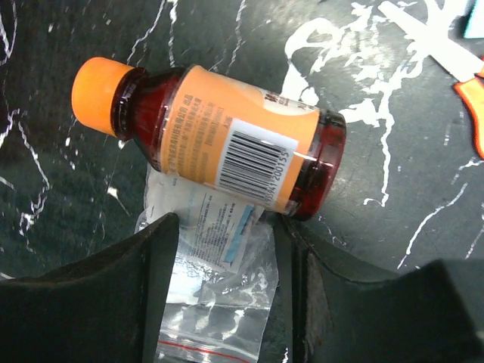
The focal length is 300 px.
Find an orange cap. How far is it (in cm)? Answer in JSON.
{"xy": [100, 76], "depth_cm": 10.6}
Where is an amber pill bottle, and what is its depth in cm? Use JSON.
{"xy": [210, 128], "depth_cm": 9.9}
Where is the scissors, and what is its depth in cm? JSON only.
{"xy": [459, 62], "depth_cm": 11.8}
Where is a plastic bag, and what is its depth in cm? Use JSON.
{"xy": [224, 277], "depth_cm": 17.4}
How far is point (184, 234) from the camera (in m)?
0.153
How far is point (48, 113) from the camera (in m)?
0.149
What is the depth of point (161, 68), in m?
0.134
